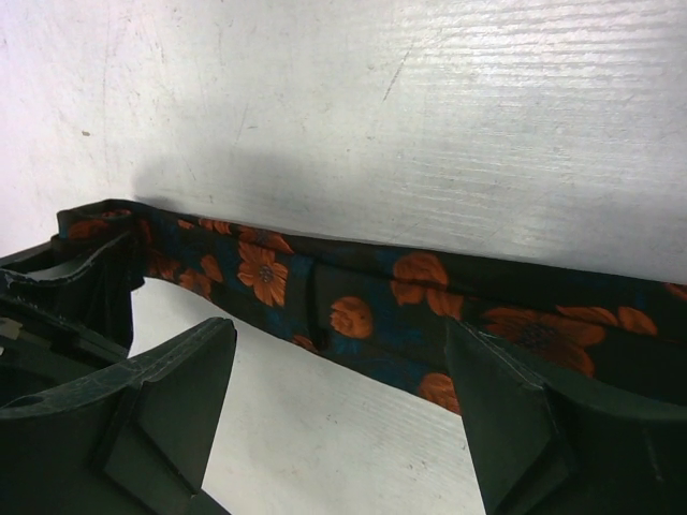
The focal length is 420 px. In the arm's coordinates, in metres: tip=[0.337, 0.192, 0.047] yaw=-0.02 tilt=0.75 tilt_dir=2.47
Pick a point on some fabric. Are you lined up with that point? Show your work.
Fabric: at (366, 306)
Spot straight below the gripper: (384, 271)
Offset right in the image ≈ -0.006 m
Offset up in the image ≈ -0.017 m
Image right, in the arm's axes = (cos(yaw), sin(yaw)) = (cos(-0.02), sin(-0.02)) = (1.000, -0.020)
Image up, in the arm's axes = (-sin(yaw), cos(yaw)) = (0.020, 1.000)
Move = offset right · image right + offset up · image up = -0.006 · (1.000, -0.020) + (-0.017) · (0.020, 1.000) = (-0.006, -0.017) m
Goal = tip + move = (0.337, 0.192) + (-0.006, -0.017) = (0.331, 0.175) m
Length of the move = √((-0.006)² + (-0.017)²) = 0.018 m
Lined up (within 0.02 m)? 0.018 < 0.02, so yes
